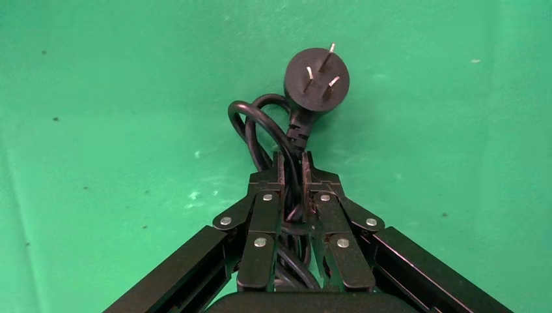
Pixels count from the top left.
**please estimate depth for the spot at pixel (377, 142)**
0.190 meters.

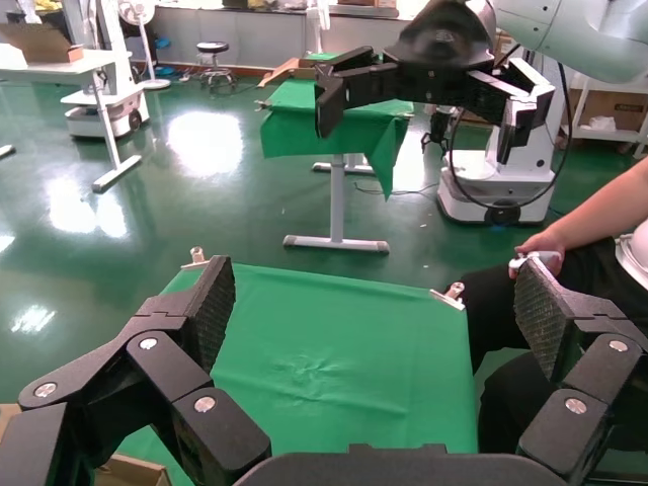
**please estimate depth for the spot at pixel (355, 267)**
2.340 meters.

